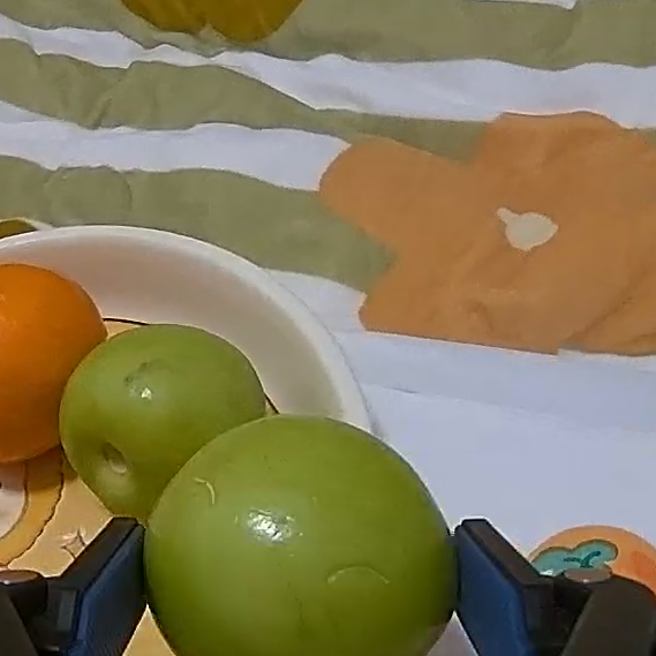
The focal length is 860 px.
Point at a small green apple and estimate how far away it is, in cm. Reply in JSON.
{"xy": [160, 419], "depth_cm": 21.0}
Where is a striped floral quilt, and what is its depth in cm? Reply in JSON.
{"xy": [393, 62], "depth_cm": 67.8}
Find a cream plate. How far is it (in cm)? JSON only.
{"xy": [271, 302], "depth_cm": 25.3}
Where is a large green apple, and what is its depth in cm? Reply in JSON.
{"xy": [299, 563], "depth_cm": 11.9}
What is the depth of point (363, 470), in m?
0.129
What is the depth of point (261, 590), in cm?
11.8
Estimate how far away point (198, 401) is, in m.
0.212
